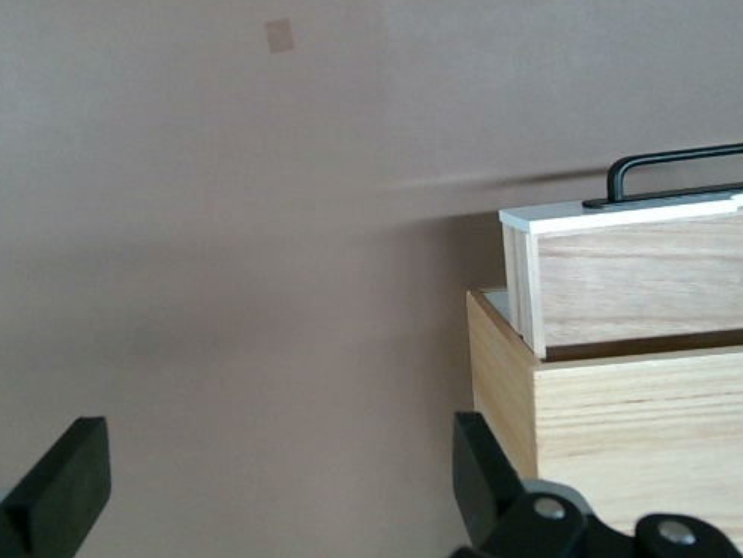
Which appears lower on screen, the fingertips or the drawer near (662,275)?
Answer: In the photo, the fingertips appear lower than the drawer near (662,275).
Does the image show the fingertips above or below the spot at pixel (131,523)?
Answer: The fingertips appear above the spot at pixel (131,523) in the image.
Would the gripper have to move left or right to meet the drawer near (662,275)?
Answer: Right, as far as I can tell.
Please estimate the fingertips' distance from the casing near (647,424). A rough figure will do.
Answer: I'd put it at 34 centimetres.
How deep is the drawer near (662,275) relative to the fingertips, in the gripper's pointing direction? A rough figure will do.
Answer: The drawer near (662,275): 24 centimetres.
